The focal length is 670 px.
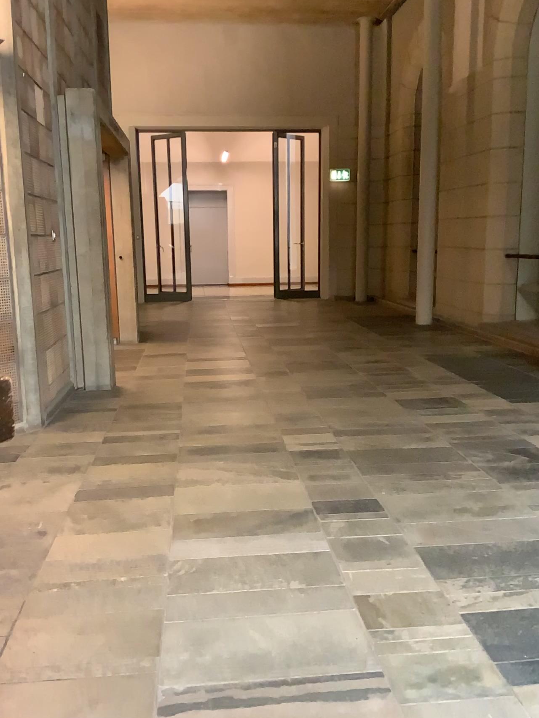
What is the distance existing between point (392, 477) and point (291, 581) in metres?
1.11

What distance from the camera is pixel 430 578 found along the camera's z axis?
7.55 ft

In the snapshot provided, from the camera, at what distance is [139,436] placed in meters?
3.97

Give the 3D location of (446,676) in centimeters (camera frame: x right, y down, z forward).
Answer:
(47, 84, 179)

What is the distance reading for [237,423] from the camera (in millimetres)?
4187

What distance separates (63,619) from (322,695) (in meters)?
0.84

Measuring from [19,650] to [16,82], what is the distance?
10.9 ft

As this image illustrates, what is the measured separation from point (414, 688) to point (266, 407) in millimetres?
2858

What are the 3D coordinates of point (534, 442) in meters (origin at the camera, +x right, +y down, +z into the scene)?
(1.47, 0.46, 3.74)

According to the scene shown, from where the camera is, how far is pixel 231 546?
2.55 m

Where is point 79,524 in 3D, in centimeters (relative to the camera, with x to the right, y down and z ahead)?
(-78, 68, 275)

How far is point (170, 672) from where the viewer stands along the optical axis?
1.81 m

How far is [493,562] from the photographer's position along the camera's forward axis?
2403 mm

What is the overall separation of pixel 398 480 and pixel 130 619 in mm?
1557

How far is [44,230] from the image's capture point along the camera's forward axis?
4.46 metres

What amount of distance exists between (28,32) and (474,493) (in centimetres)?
373

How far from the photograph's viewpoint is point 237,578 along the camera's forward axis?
2.31 metres

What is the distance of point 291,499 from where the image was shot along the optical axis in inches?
118
